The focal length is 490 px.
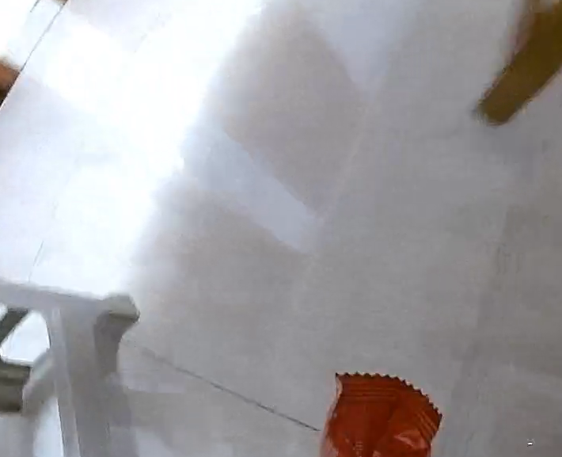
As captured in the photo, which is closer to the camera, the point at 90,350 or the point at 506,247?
the point at 506,247

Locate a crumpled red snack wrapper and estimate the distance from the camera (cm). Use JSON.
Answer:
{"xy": [378, 436], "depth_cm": 10.3}

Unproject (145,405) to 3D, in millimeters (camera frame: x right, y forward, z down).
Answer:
(-178, 572, 214)

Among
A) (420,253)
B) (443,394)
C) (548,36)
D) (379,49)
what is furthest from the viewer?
(379,49)

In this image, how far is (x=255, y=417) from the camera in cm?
48.5

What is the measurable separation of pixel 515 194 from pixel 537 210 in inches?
1.08

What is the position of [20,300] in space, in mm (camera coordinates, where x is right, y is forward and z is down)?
(-300, 496, 61)

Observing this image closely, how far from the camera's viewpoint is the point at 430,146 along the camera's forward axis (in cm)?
50.4

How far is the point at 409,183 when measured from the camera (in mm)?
498

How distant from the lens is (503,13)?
534 mm

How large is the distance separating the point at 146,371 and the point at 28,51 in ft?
4.560

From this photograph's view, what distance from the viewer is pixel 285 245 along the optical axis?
0.548 m

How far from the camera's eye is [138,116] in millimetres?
830

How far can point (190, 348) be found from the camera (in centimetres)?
56.6

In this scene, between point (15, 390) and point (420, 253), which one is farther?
point (15, 390)

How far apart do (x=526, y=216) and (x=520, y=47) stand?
0.546 feet

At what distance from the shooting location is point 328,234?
52.4cm

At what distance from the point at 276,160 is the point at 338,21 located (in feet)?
0.792
